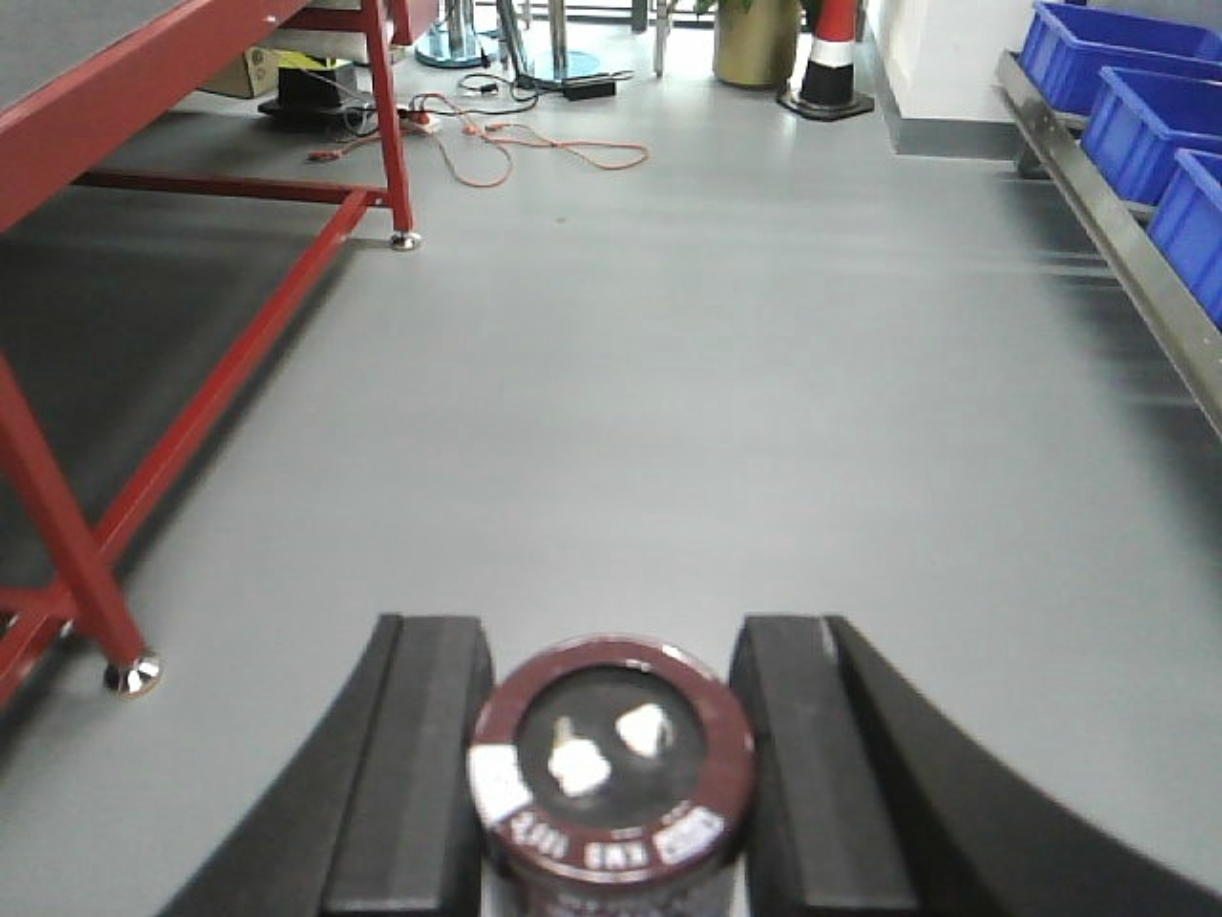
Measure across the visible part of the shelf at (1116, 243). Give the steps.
Real size ≈ 9.8 cm
Edges: (1099, 255), (1142, 227)
Size in the image = √((1142 - 1099)² + (255 - 227)²) = 51 px
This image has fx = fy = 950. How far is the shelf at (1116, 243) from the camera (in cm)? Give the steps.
Depth = focal length × real size / size in the image = 950 × 9.8 / 51 = 182.5 cm
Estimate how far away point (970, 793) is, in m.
0.088
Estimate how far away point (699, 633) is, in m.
1.431
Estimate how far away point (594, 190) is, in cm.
266.1
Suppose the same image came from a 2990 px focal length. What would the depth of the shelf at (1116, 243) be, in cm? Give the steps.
Depth = focal length × real size / size in the image = 2990 × 9.8 / 51 = 574.5 cm
